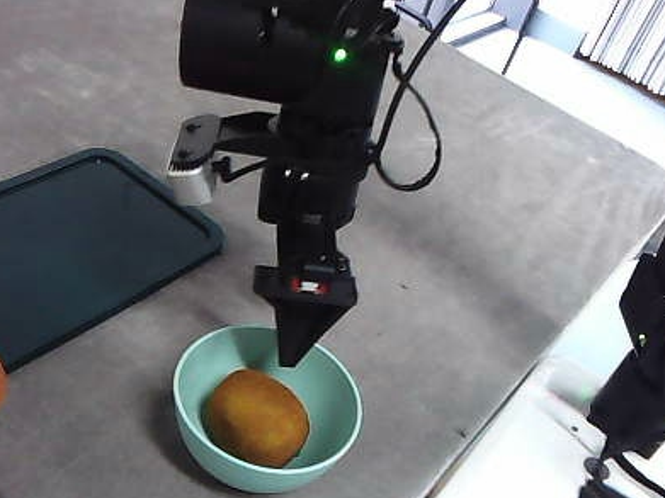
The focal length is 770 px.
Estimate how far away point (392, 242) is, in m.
0.73
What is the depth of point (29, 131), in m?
0.71
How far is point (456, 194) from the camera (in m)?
0.83
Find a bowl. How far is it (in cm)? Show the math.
Position in the image: (322, 383)
Edges: (177, 409), (361, 409)
Apparent span = 361 − 177 = 184 px
Physical span ≈ 11.8 cm
Distance = focal length × physical span / apparent span = 770 × 11.8 / 184 = 49.4 cm
